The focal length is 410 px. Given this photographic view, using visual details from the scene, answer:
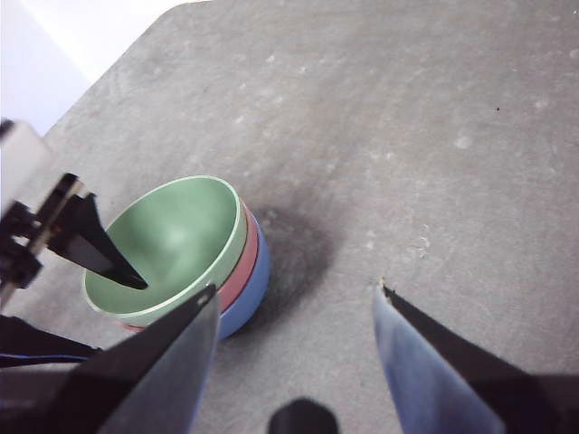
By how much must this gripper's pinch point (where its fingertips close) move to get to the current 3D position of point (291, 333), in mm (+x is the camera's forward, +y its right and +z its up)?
(247, -5, -84)

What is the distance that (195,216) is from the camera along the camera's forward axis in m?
0.42

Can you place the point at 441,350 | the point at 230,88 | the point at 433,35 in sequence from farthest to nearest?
the point at 230,88 > the point at 433,35 > the point at 441,350

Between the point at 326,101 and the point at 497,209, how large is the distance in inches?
10.83

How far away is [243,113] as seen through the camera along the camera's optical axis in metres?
0.61

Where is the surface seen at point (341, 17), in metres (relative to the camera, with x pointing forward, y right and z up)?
(0.666, 0.073, 0.323)

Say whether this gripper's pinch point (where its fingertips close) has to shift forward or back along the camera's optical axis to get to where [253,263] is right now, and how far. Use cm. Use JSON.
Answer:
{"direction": "forward", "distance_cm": 21.5}

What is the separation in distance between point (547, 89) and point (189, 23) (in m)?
0.71

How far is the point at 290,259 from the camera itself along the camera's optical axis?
0.43 metres

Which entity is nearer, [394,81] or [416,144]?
[416,144]

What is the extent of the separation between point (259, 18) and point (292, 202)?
1.530ft

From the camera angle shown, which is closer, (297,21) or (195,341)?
(195,341)

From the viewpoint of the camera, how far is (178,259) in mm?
429

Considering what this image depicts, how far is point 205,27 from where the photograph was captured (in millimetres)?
828

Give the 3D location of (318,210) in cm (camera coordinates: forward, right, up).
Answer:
(45.2, 2.5, 0.6)

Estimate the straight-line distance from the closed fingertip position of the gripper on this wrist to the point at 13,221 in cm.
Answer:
23.6

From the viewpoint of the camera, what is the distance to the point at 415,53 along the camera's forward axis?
0.55m

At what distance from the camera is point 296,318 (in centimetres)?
38.7

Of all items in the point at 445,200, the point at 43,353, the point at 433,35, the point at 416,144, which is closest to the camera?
the point at 43,353

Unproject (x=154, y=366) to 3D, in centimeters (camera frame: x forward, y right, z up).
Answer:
(8.2, -2.8, -3.0)

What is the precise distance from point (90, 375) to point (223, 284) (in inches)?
9.99

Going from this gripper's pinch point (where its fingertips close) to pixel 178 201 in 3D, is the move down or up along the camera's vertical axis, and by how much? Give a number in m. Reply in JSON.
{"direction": "up", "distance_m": 0.040}

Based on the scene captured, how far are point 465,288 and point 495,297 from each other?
0.076ft

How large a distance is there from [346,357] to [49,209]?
0.855ft

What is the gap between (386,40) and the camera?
0.59 m

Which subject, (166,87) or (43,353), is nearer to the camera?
(43,353)

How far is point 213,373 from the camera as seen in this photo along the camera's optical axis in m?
0.39
